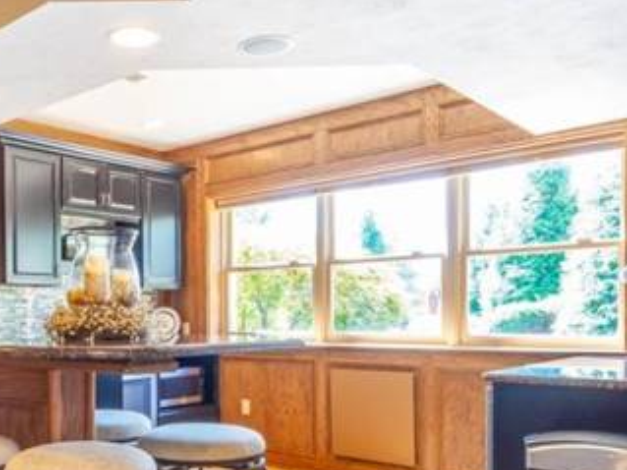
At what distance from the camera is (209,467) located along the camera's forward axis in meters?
1.95

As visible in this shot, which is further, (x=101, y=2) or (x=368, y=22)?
(x=368, y=22)

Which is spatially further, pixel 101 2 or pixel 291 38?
pixel 291 38

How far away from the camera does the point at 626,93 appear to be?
3.65m

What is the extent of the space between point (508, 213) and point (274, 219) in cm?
178

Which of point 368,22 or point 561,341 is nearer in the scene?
point 368,22

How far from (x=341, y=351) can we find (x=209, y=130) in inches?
80.1

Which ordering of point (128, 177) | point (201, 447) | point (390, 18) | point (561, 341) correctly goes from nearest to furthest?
1. point (201, 447)
2. point (390, 18)
3. point (561, 341)
4. point (128, 177)

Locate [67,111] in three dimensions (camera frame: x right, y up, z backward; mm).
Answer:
(-1757, 886, -4490)

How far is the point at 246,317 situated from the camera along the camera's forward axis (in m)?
5.58

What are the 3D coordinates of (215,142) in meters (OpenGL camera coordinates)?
(-0.88, 0.78, -5.64)

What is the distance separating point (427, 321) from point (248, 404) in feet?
5.06

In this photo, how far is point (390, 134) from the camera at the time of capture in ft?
15.9

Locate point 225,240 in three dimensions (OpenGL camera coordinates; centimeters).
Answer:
(-81, -6, -575)

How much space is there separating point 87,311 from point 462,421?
3007mm

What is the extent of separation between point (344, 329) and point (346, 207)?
3.00 feet

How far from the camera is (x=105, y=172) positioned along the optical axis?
4.91 meters

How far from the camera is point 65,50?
244cm

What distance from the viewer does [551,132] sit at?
4.33m

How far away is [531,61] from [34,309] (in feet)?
11.6

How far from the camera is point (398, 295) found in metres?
4.87

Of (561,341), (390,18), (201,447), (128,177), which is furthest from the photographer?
(128,177)

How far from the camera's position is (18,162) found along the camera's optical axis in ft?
14.0
